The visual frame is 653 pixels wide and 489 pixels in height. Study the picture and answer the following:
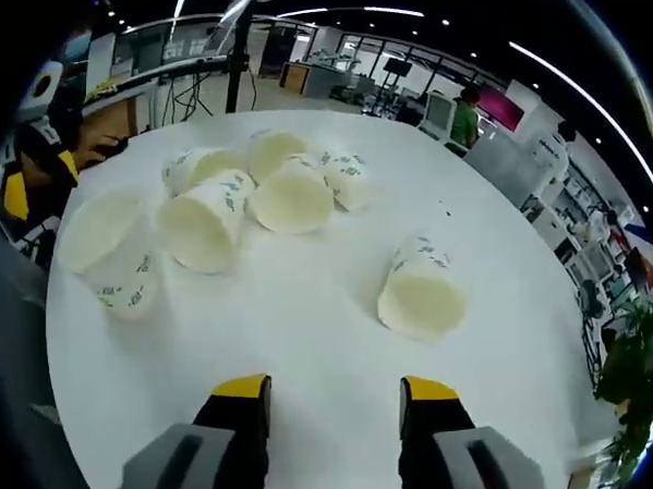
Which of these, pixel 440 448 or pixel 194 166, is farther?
pixel 194 166

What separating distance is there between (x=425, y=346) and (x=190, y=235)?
0.745ft

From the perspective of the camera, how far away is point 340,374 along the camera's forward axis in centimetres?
15.1

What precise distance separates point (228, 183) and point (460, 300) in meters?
0.211

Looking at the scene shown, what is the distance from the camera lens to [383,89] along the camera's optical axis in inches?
155.16

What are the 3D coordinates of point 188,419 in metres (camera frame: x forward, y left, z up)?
(0.097, 0.095, -0.113)

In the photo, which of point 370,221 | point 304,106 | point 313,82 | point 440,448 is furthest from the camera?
point 313,82

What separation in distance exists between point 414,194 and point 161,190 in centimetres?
40.4

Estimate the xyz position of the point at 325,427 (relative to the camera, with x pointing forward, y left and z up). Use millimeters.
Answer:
(120, 2, -124)

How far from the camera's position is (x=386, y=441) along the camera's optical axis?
11.7 centimetres

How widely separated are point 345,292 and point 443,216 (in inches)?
10.54

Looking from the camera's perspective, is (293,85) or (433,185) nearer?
(433,185)

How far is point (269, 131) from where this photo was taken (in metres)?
0.266

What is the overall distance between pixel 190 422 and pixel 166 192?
258 mm

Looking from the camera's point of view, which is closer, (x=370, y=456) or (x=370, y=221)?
(x=370, y=456)

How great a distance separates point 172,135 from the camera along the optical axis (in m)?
0.349

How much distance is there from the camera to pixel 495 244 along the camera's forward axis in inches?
14.77

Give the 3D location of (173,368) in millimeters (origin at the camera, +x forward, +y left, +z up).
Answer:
(118, 111, -85)

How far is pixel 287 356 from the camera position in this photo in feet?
0.496

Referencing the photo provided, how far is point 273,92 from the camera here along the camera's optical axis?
3.916m

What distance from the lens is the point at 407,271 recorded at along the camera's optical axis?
172mm

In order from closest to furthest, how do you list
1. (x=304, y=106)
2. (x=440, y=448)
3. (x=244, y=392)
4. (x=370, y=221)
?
(x=440, y=448)
(x=244, y=392)
(x=370, y=221)
(x=304, y=106)
